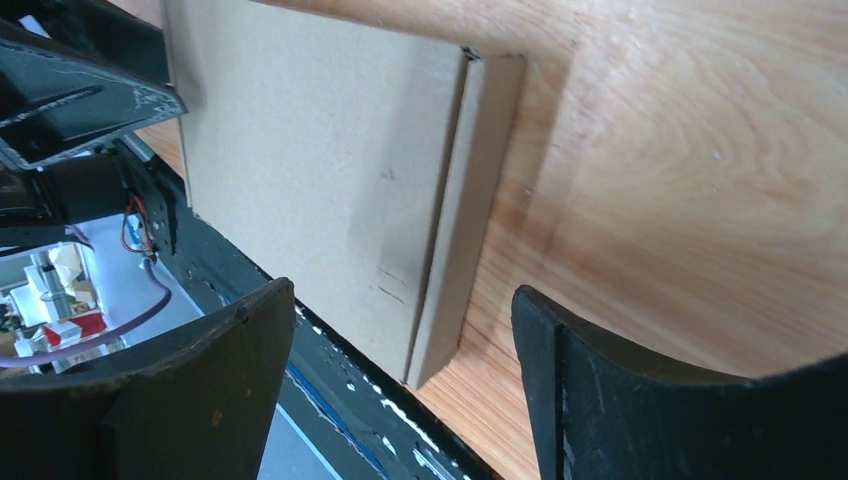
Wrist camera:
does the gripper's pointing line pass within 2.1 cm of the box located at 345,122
no
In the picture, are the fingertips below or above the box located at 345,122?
The fingertips appear below the box located at 345,122 in the picture.
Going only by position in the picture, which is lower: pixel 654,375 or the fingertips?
Pixel 654,375 is lower in the picture.
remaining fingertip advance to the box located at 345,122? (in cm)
5.0 cm in the pointing direction.
